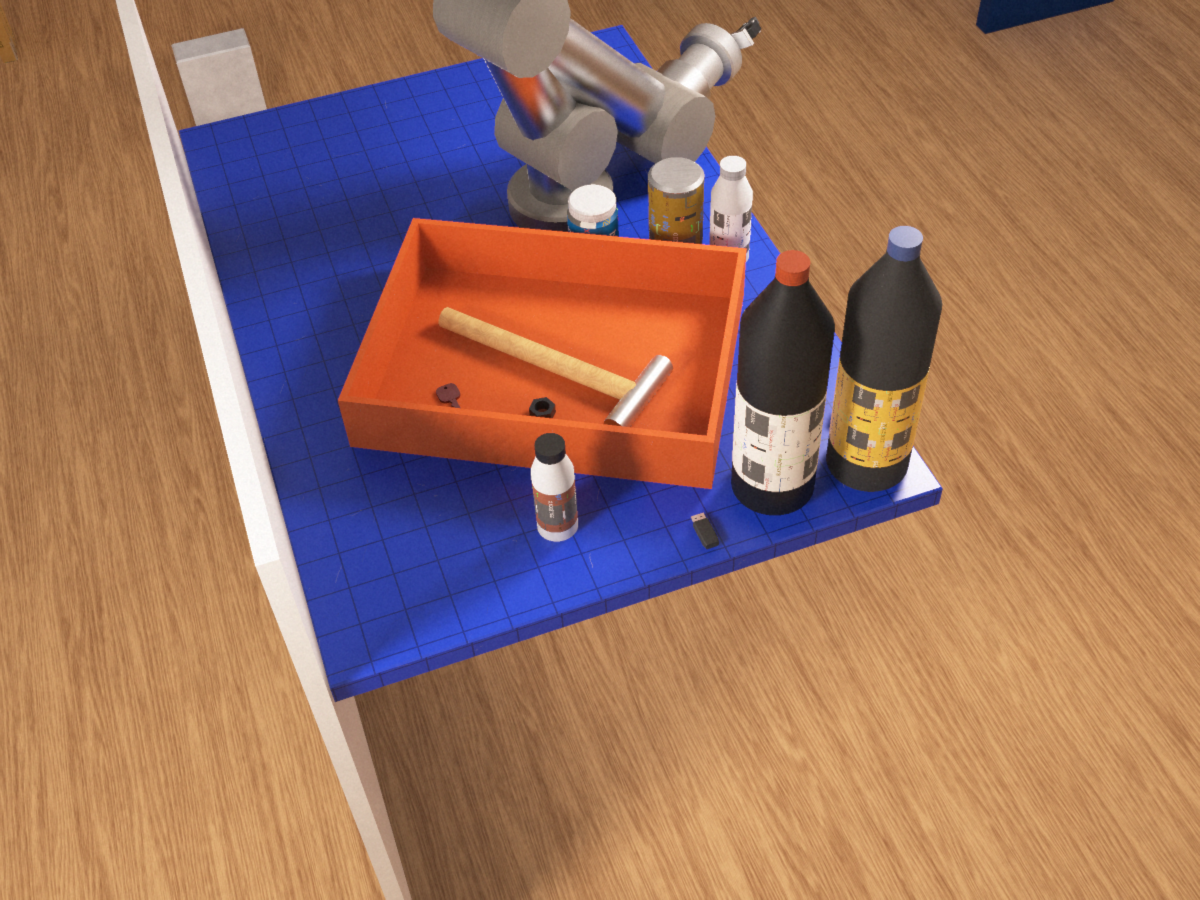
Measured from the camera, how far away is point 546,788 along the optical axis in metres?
2.112

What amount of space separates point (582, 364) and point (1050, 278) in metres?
1.616

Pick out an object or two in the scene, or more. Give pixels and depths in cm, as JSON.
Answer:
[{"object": "plug", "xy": [705, 531], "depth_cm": 139.6}, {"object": "bottle", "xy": [554, 489], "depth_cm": 134.2}]

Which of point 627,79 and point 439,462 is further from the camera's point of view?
point 627,79

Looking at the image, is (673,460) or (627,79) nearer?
(673,460)

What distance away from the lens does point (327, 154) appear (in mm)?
1845

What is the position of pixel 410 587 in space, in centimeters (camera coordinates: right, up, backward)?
(-19.1, -13.9, -137.6)

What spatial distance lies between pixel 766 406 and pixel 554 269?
0.445 meters

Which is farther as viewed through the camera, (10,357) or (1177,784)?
(10,357)

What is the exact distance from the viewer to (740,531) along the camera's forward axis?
4.613ft

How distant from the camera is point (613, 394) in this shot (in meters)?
1.515

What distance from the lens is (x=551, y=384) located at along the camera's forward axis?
60.91 inches

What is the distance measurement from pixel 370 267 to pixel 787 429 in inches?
24.95

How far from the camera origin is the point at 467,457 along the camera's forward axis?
147.8cm

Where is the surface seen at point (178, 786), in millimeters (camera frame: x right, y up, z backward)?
(-660, -527, -2137)

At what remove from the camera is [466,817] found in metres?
2.085

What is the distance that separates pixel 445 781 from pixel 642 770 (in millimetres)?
307

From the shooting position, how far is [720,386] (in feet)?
4.715
